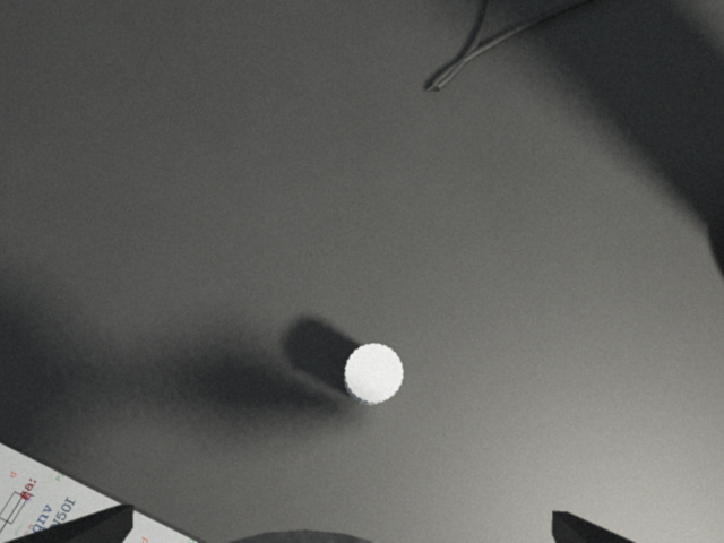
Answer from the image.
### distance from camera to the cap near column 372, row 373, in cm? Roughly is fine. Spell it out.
eighteen centimetres

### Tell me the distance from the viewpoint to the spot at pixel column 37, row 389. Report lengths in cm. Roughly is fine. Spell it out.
twenty centimetres

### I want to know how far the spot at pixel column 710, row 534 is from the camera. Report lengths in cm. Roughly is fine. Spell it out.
twenty centimetres

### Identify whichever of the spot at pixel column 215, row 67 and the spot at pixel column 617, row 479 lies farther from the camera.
the spot at pixel column 215, row 67

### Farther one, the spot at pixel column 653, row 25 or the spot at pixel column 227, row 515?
the spot at pixel column 653, row 25

